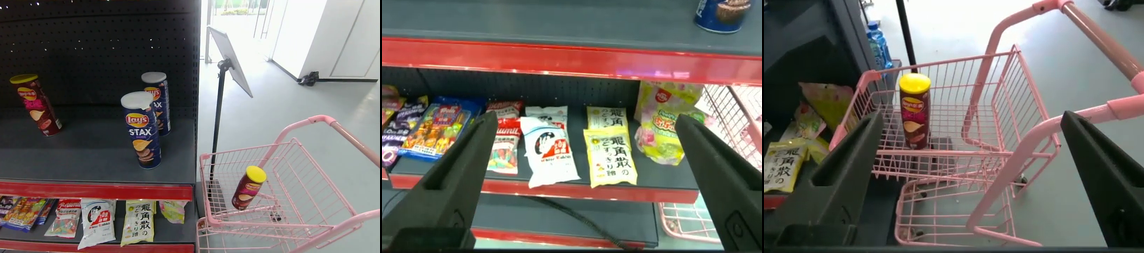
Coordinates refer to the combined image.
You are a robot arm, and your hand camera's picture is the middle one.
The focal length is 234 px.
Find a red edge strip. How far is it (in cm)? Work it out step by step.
Pixel: (522, 57)
Endpoints: (570, 75), (572, 47)
Size in the image = √((572 − 570)² + (75 − 47)²) = 28 px
Actual size ≈ 3.6 cm
Distance from the camera = focal length × actual size / size in the image = 234 × 3.6 / 28 = 30.1 cm
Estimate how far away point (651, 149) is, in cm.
63.2
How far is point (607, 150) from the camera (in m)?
0.640
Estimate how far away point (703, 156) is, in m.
0.105
